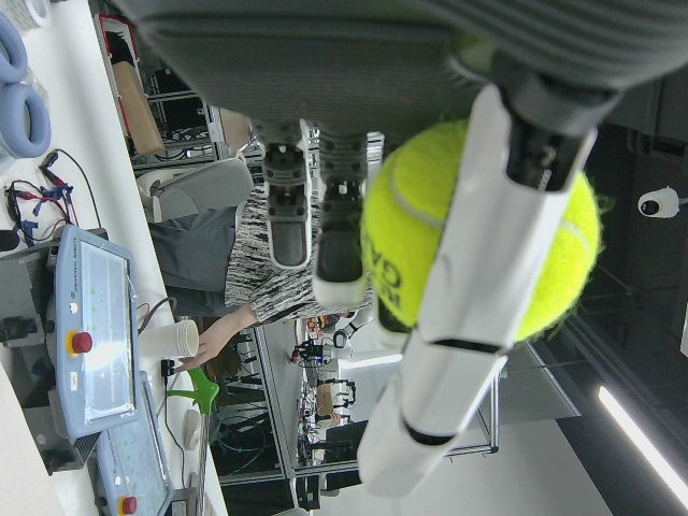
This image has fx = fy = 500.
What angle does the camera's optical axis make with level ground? 1 deg
